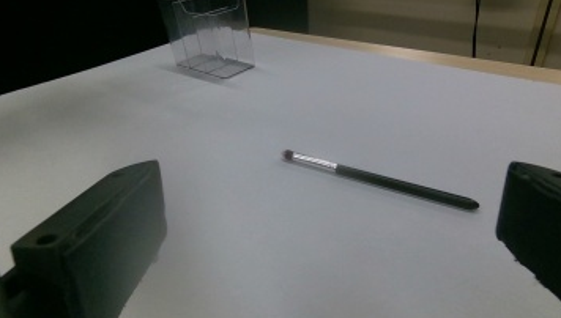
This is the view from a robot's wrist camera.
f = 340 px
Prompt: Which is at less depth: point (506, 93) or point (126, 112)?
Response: For point (506, 93) versus point (126, 112), closer to the camera is point (506, 93).

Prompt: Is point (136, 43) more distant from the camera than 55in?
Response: No.

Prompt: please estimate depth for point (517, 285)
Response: The depth of point (517, 285) is 6.9in.

